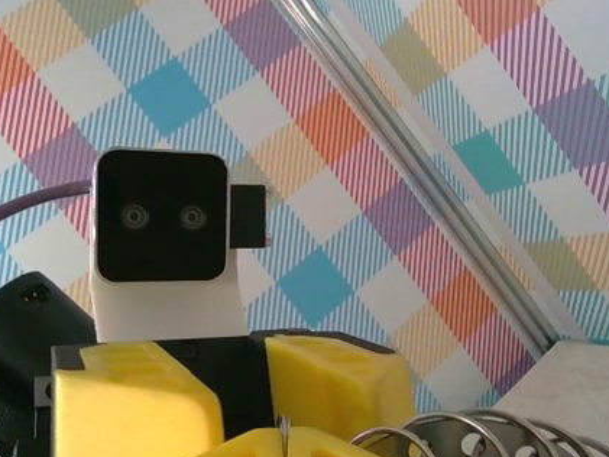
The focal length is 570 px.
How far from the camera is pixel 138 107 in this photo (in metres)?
0.802

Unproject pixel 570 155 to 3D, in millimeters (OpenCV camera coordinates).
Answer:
(301, -82, 660)

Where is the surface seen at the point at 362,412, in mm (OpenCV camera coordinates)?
(12, 37, 114)

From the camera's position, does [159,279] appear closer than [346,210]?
Yes

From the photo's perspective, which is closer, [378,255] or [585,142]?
[585,142]

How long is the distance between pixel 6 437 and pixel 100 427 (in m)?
0.158

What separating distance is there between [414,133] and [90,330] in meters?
0.710

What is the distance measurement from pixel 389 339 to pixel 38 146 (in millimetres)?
577

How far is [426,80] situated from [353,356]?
692mm

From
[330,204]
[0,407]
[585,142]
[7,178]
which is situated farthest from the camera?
[330,204]

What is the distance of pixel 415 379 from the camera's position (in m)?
0.873

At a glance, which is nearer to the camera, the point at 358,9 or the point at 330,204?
the point at 358,9

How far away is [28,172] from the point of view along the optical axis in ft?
2.462

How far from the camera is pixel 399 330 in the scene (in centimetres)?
87.4

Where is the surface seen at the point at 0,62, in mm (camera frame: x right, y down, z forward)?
(-415, -226, 757)

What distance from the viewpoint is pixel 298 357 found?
14.5cm

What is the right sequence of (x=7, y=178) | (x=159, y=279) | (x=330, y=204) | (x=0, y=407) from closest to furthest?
(x=159, y=279)
(x=0, y=407)
(x=7, y=178)
(x=330, y=204)

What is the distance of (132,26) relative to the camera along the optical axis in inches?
31.99

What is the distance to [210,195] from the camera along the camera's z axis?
18.3 cm

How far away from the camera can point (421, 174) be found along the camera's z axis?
0.888 m

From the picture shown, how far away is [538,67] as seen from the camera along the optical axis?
0.619 metres

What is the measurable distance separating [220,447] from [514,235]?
0.826m

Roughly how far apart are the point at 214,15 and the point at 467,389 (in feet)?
2.278
